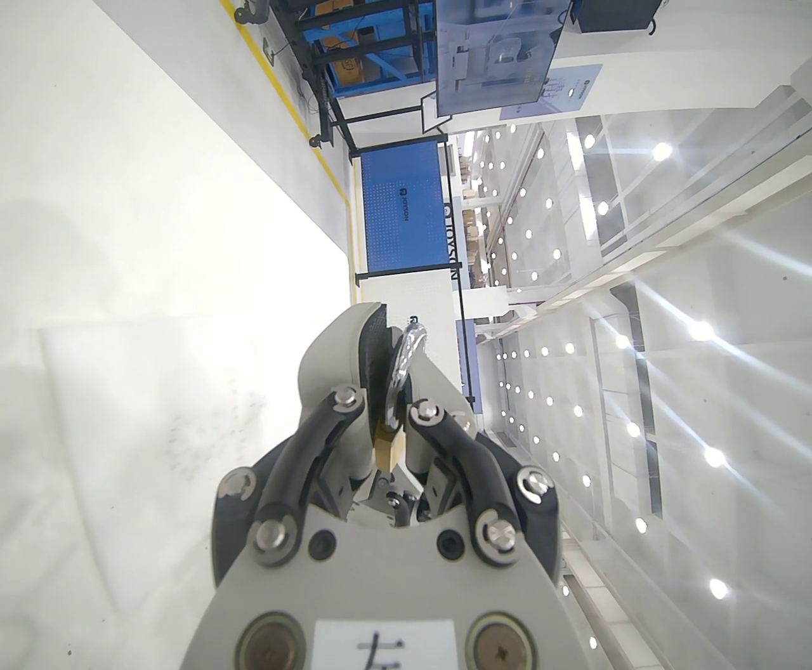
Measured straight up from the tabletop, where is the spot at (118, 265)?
0.0cm.
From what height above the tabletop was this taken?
21.9cm.
